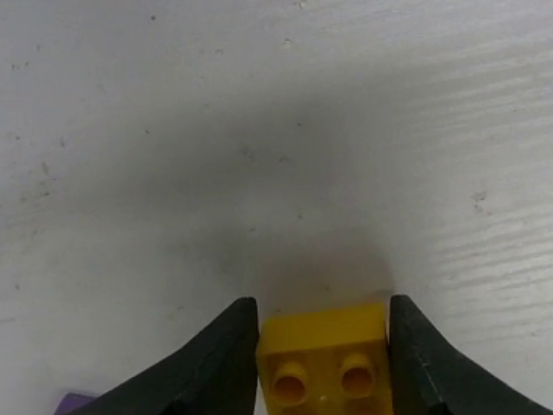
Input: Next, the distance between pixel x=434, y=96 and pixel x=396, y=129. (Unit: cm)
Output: Approximately 1.2cm
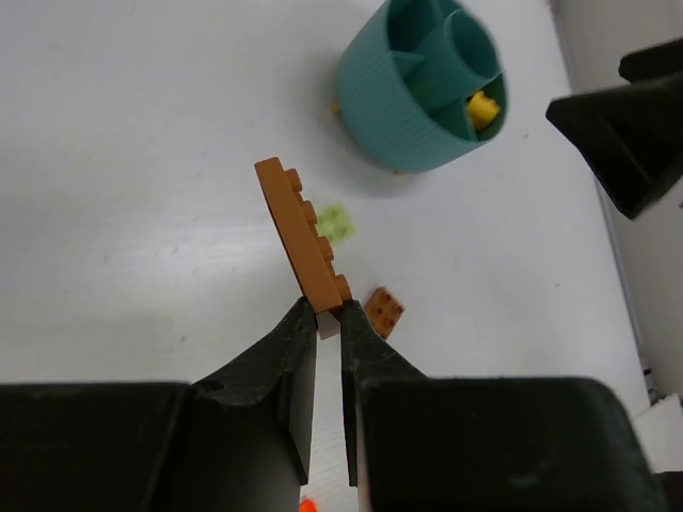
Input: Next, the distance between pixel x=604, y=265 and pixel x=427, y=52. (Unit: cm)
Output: Approximately 46.0cm
